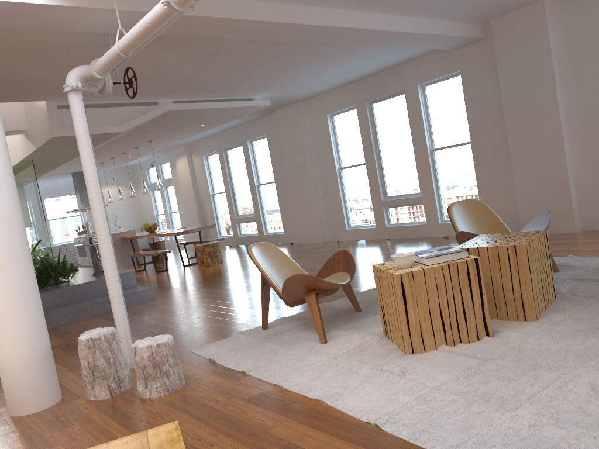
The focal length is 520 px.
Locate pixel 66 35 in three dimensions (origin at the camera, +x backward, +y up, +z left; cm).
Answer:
(-430, 157, 193)

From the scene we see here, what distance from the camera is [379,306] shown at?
3.58 m

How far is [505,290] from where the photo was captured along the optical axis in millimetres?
3471

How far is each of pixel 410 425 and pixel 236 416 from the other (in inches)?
37.3

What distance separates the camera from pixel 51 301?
22.1ft

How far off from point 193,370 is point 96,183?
60.7 inches

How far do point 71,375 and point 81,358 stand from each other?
821 millimetres

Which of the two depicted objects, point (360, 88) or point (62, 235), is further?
point (62, 235)

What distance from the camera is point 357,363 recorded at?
124 inches

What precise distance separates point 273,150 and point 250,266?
3.31 meters

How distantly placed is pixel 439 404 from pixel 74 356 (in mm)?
3428

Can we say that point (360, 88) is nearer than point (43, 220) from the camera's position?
No

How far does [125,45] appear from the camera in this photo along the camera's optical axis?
3.35 m

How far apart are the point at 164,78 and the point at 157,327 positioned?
2985 mm

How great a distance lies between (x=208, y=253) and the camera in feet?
30.9

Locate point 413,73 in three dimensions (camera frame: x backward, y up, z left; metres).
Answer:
(-7.82, 2.28, -1.72)

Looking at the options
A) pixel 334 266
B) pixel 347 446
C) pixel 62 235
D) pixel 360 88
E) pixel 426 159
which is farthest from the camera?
pixel 62 235

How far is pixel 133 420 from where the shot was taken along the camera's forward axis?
2.93 m

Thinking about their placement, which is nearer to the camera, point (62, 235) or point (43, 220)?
point (43, 220)

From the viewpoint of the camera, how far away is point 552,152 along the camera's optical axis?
6.34 m

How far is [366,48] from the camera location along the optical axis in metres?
6.54

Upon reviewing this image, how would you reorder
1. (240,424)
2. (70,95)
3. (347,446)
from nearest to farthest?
(347,446), (240,424), (70,95)

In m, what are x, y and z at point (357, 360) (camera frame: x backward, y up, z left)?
(-3.24, -0.85, -0.36)
